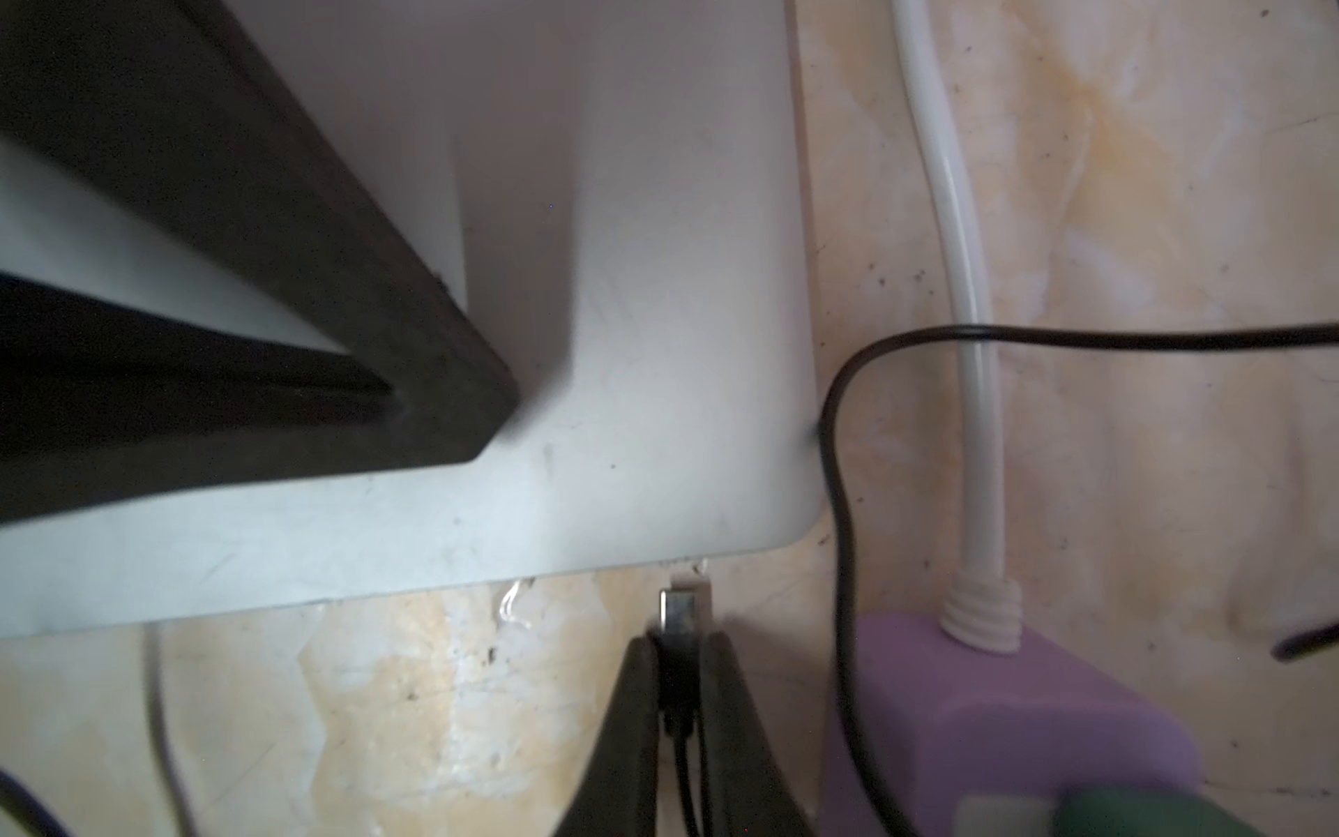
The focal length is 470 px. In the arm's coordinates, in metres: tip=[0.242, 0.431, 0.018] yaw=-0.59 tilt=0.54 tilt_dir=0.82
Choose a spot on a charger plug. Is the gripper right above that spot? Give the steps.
Charger plug: pixel (679, 615)
Spot straight below the gripper: (676, 679)
Error right in the picture ≈ 0.000 m
Error up in the picture ≈ 0.012 m
Picture right, in the arm's axes = (cos(yaw), sin(yaw)) = (cos(-0.59), sin(-0.59)) = (0.831, -0.556)
Picture up, in the arm's axes = (-sin(yaw), cos(yaw)) = (0.556, 0.831)
Move = error right · picture right + error up · picture up = 0.000 · (0.831, -0.556) + 0.012 · (0.556, 0.831) = (0.007, 0.010) m
New position = tip + move = (0.242, 0.431) + (0.007, 0.010) = (0.249, 0.441) m
Distance to move = √(0.007² + 0.010²) = 0.012 m
Lined up (within 0.02 m)? 0.012 < 0.02, so yes
